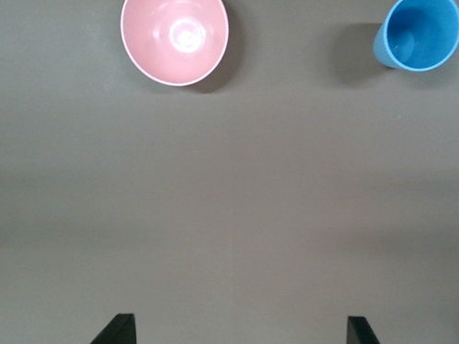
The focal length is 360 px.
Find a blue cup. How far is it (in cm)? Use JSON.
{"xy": [419, 34], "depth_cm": 46.1}
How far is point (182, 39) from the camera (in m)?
0.493
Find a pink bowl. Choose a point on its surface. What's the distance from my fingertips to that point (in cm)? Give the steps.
Where the fingertips would meet: pixel (244, 324), depth: about 16.4 cm
Pink bowl: pixel (174, 24), depth: about 48.6 cm
Ahead = object depth - fingertip depth = 48.6 - 16.4 = 32.2 cm
Right of the fingertips: about -11.7 cm
Down from the fingertips: about -29.0 cm
Total distance = sqrt(ahead^2 + right^2 + down^2) = sqrt(32.2^2 + (-11.7)^2 + (-29.0)^2) = 44.9 cm
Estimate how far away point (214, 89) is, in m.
0.512
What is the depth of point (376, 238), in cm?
55.3
